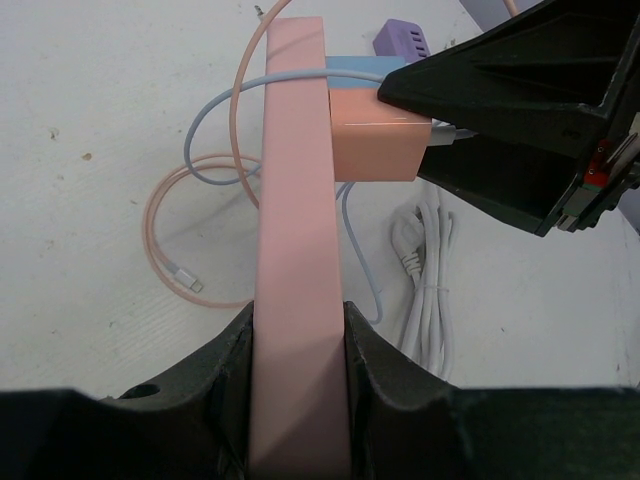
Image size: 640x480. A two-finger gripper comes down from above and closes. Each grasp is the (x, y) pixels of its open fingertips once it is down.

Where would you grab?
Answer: [[379, 218], [456, 258]]

